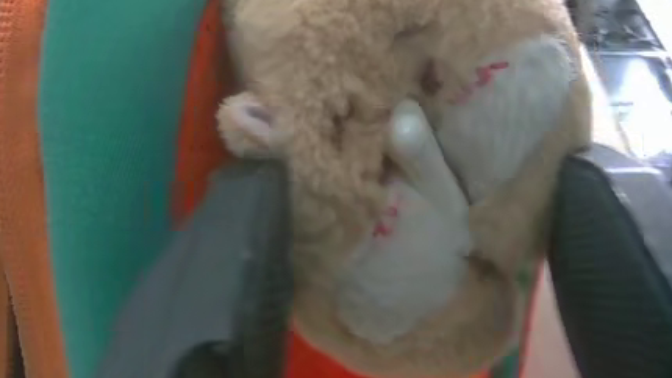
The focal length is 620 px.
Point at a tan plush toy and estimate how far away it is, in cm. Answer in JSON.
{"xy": [403, 47], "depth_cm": 9.0}
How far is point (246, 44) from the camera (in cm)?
9.4
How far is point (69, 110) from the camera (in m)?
0.087
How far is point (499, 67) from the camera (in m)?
0.089
